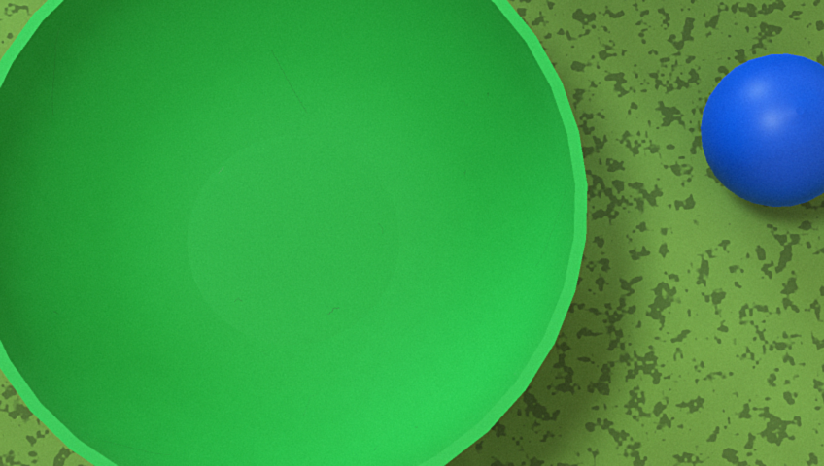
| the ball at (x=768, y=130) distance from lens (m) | 0.36 |
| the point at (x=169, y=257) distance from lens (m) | 0.39 |
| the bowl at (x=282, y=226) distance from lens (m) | 0.40 |
